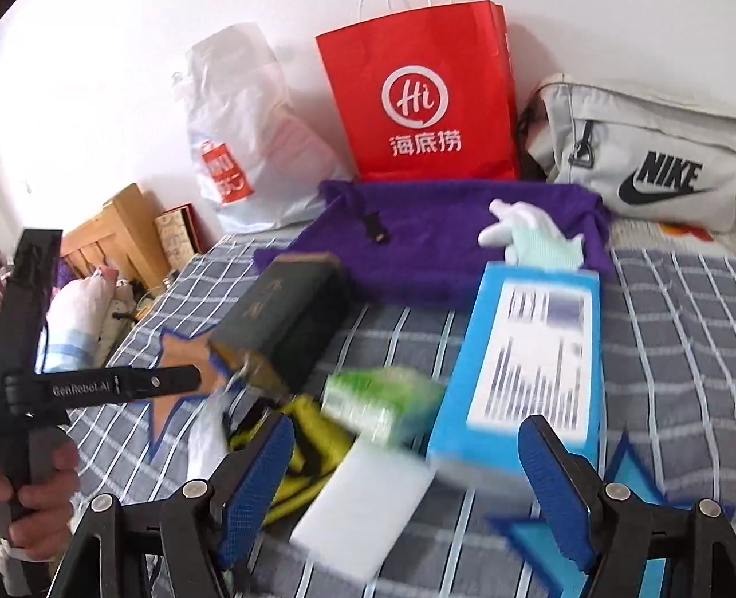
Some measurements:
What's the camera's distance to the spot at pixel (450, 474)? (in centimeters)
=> 17.6 cm
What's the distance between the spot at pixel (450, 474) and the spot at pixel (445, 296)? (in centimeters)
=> 16.1 cm
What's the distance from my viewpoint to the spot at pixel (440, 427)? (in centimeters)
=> 17.3 cm
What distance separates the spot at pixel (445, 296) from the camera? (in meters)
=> 0.299 m
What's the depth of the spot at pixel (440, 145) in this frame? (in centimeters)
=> 42.4 cm
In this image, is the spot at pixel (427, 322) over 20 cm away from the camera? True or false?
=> true
